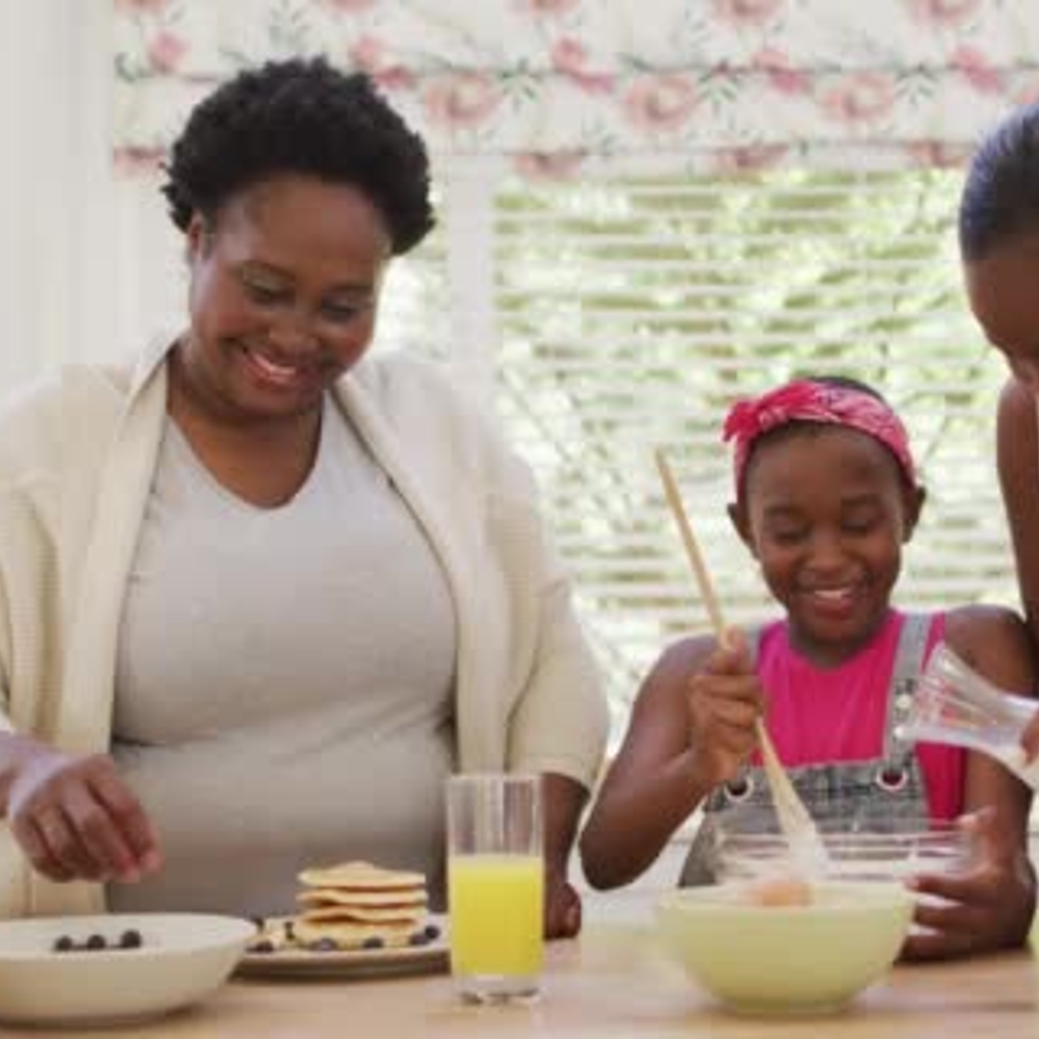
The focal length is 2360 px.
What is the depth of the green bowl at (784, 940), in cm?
150.7
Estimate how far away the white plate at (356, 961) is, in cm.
170.0
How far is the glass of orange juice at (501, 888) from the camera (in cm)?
158.4
